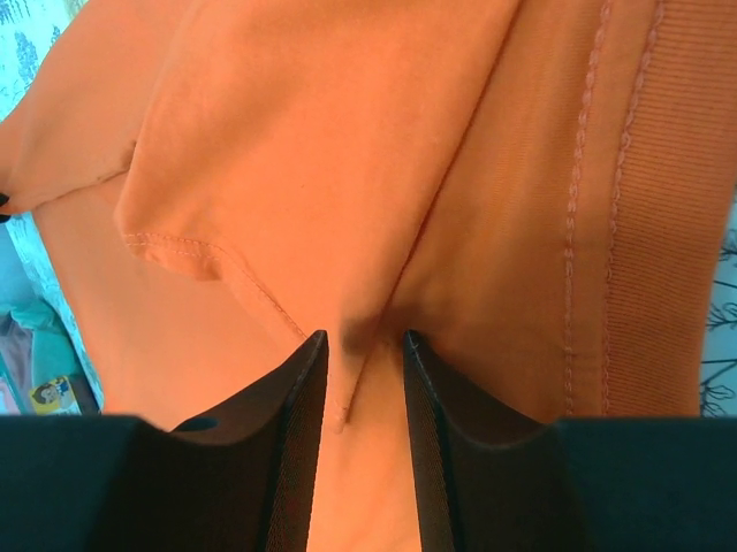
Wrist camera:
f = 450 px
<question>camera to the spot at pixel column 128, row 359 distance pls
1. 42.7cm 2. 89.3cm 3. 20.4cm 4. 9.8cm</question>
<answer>1</answer>
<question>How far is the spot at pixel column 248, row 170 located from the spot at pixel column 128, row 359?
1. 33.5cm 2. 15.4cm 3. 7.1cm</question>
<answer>1</answer>
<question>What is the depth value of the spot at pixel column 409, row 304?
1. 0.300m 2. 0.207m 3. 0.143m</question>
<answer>3</answer>
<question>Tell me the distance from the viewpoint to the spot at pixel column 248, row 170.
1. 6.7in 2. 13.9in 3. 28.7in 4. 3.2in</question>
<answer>1</answer>
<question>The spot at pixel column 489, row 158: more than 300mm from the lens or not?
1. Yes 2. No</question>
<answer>2</answer>
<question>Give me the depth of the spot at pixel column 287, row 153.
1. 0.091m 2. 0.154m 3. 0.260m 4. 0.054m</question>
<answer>2</answer>
